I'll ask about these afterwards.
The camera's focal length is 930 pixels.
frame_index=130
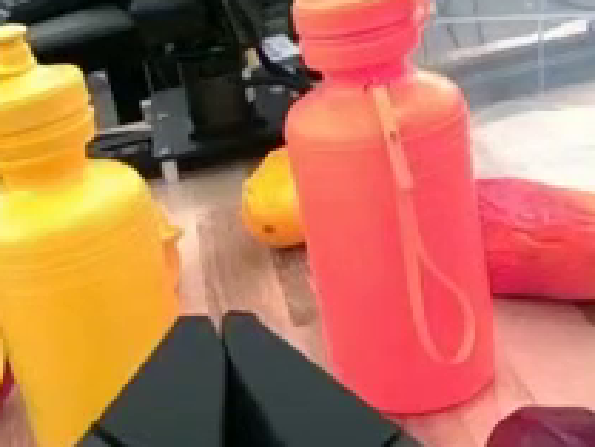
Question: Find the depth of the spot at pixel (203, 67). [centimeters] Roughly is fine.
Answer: 75 centimetres

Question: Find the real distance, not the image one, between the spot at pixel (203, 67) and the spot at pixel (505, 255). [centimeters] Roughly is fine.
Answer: 35 centimetres

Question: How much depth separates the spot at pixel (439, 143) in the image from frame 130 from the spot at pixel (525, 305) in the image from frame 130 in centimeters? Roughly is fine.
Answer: 11 centimetres

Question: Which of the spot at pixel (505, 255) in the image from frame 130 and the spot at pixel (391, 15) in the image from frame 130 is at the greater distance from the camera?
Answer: the spot at pixel (505, 255) in the image from frame 130

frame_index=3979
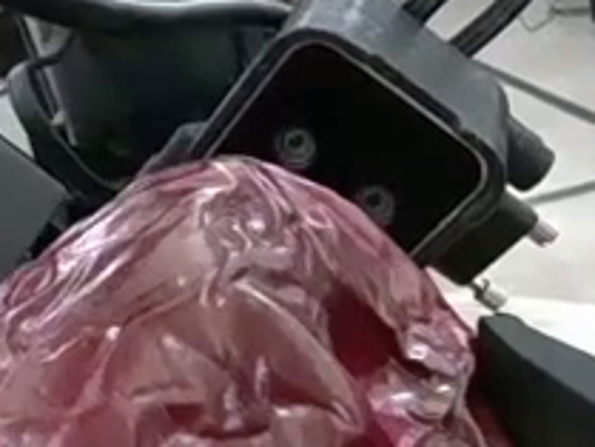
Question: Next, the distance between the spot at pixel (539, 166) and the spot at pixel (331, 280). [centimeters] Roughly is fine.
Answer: 11 centimetres

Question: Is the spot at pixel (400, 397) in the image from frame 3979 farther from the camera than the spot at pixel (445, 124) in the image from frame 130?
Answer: no

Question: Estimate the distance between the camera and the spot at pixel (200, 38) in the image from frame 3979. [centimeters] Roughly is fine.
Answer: 23 centimetres

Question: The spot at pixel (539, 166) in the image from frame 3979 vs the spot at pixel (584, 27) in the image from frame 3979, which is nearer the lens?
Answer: the spot at pixel (539, 166) in the image from frame 3979

